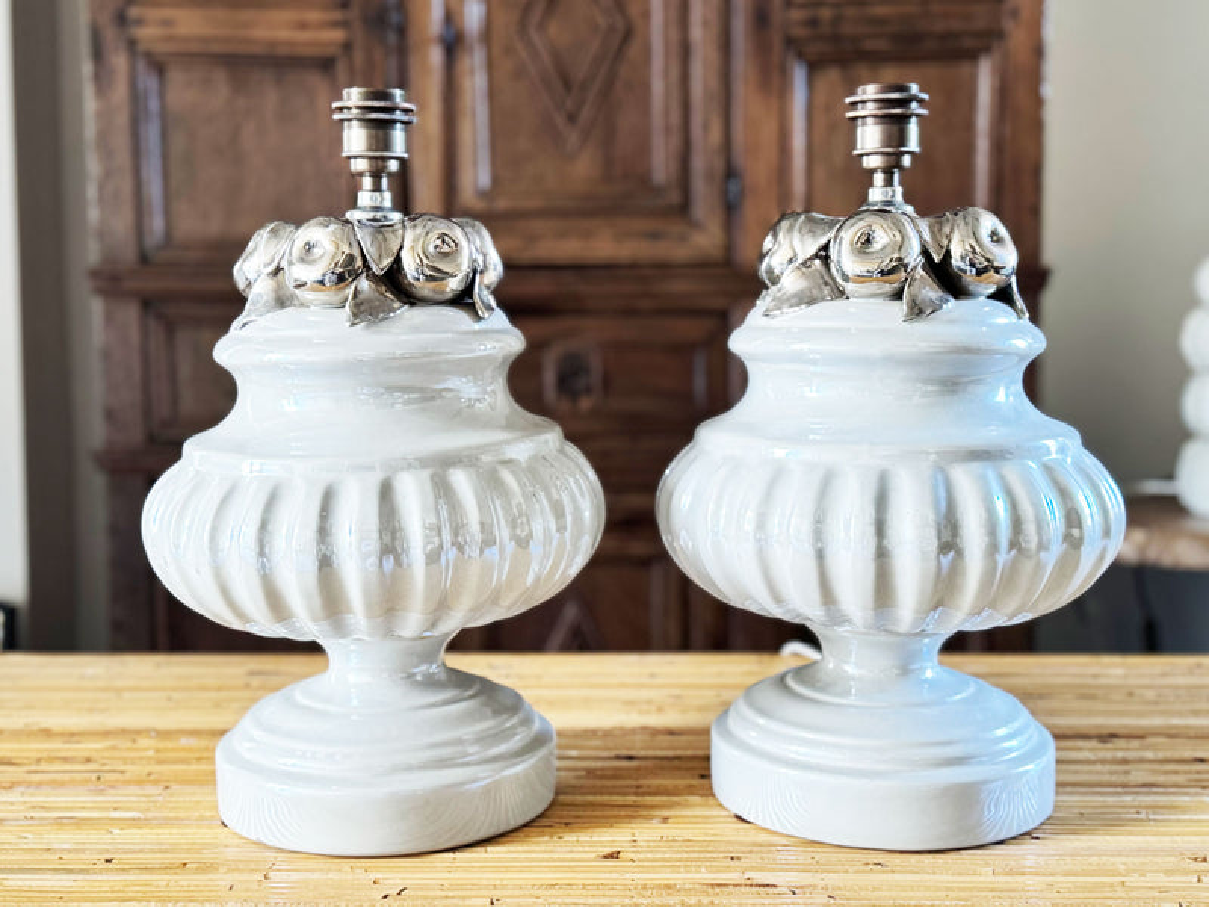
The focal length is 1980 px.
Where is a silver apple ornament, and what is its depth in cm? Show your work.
Position in the image: (324, 262)
Edge pixels: (318, 306), (330, 218)
Apparent size = sqrt((330 - 318)^2 + (306 - 218)^2) = 89 px
Actual size ≈ 4.5 cm
Depth = focal length * actual size / apparent size = 1980 * 4.5 / 89 = 100.1 cm
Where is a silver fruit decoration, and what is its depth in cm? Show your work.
Position in the image: (369, 241)
Edge pixels: (233, 271), (478, 222)
Apparent size = sqrt((478 - 233)^2 + (271 - 222)^2) = 250 px
Actual size ≈ 12.8 cm
Depth = focal length * actual size / apparent size = 1980 * 12.8 / 250 = 101.4 cm
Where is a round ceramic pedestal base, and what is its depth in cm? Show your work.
Position in the image: (386, 758)
Edge pixels: (219, 770), (552, 746)
Apparent size = sqrt((552 - 219)^2 + (770 - 746)^2) = 334 px
Actual size ≈ 17.6 cm
Depth = focal length * actual size / apparent size = 1980 * 17.6 / 334 = 104.3 cm
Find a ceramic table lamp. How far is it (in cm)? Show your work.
Position in the image: (887, 514)
Edge pixels: (887, 85), (887, 847)
Apparent size = 847 - 85 = 762 px
Actual size ≈ 39.1 cm
Depth = focal length * actual size / apparent size = 1980 * 39.1 / 762 = 101.6 cm
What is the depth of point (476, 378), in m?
1.04
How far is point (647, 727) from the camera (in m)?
1.21
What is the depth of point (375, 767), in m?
1.03
